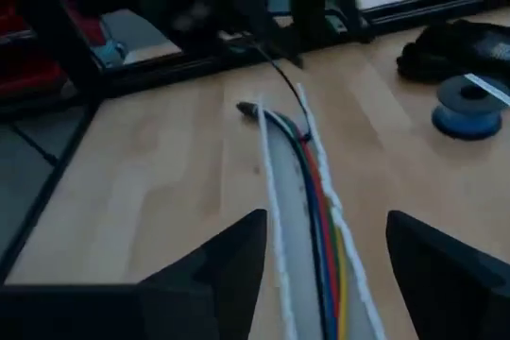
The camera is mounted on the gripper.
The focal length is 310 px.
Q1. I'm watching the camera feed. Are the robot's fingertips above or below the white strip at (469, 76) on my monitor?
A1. In the frame, the robot's fingertips are below the white strip at (469, 76).

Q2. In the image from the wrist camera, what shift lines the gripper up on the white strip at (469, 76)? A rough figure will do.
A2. Right 7 inches and up 1 inch.

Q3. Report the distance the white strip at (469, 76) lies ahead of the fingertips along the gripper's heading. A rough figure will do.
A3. 10 inches.

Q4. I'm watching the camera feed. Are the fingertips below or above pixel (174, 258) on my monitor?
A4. The fingertips appear above pixel (174, 258) in the frame.

